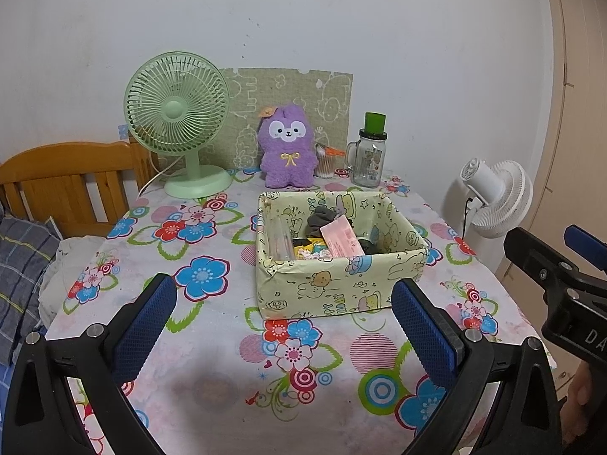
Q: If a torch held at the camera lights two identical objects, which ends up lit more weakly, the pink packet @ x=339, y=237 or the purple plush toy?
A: the purple plush toy
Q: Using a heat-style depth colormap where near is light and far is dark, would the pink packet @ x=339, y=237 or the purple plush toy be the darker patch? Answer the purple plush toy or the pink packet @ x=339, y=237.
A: the purple plush toy
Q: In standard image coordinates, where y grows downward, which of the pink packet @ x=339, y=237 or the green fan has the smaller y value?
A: the green fan
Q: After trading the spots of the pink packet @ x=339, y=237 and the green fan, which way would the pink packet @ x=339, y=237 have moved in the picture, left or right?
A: left
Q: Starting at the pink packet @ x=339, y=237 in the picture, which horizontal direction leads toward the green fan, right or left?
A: left
